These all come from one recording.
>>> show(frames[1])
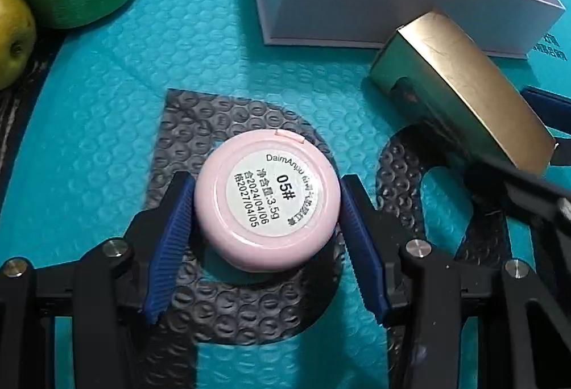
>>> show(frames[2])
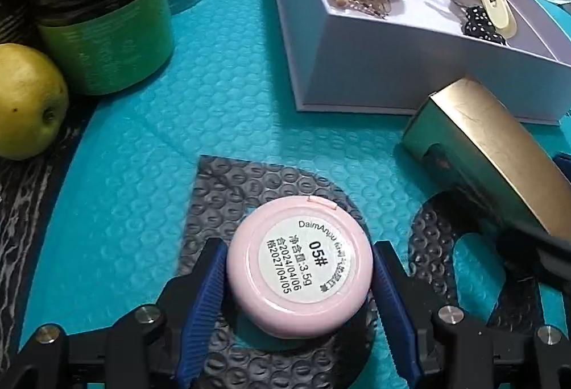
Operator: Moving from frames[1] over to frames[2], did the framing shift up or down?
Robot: Up.
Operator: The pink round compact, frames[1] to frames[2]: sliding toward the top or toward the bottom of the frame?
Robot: Toward the bottom.
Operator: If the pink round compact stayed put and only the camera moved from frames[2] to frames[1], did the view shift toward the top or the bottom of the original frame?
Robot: The bottom.
